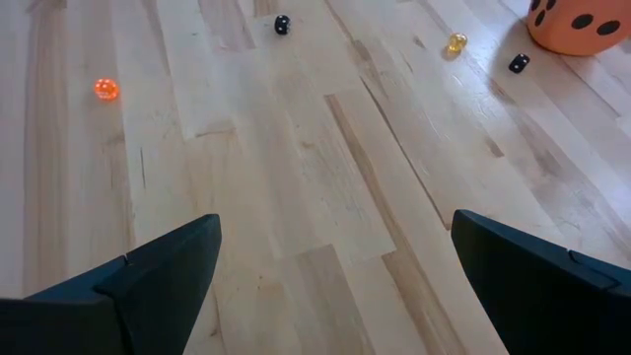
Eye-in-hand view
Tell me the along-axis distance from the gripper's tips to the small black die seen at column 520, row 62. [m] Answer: 0.252
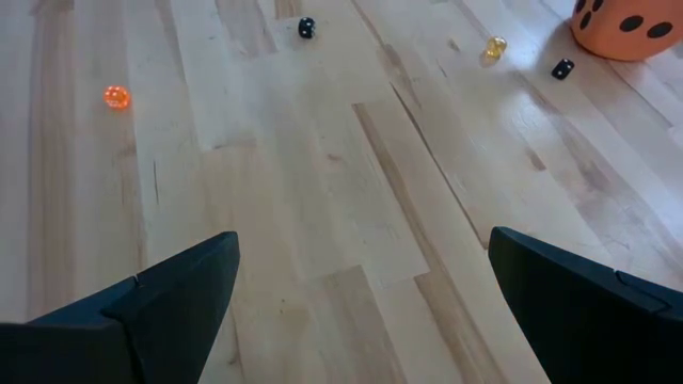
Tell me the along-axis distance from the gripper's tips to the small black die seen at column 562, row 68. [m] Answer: 0.253
